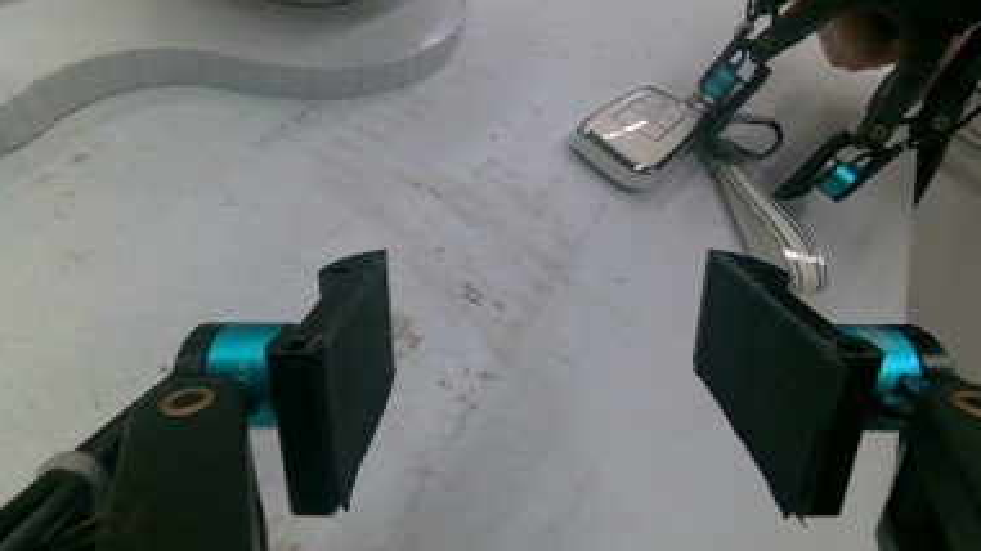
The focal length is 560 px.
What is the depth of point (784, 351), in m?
0.084
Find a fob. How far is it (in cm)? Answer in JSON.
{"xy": [634, 135], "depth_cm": 24.9}
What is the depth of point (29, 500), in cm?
6.2
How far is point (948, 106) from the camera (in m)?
0.228
